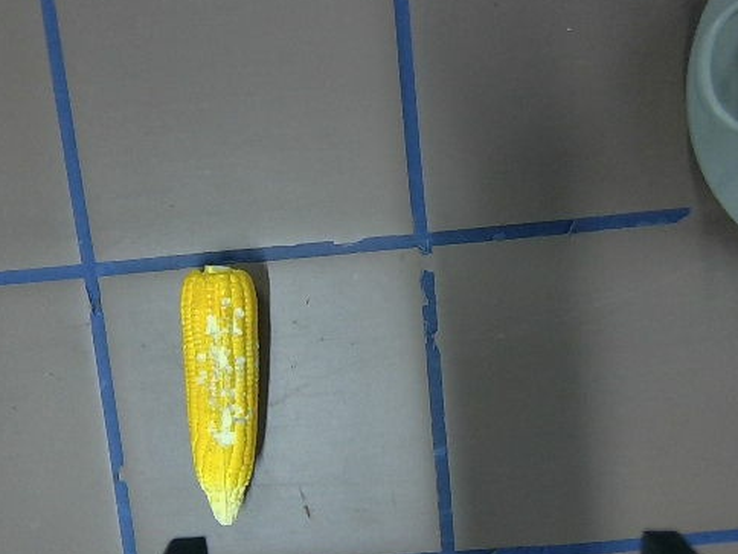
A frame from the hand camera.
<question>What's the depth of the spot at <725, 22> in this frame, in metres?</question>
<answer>Roughly 0.355 m.</answer>
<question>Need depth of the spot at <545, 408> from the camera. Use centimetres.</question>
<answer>50.6 cm.</answer>
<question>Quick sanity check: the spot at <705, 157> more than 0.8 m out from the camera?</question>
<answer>no</answer>
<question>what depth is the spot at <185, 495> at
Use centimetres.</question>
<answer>The spot at <185, 495> sits about 52.1 cm away.</answer>
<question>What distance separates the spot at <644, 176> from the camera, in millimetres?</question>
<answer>Around 485 mm.</answer>
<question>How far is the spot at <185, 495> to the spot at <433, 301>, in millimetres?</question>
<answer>~234 mm</answer>
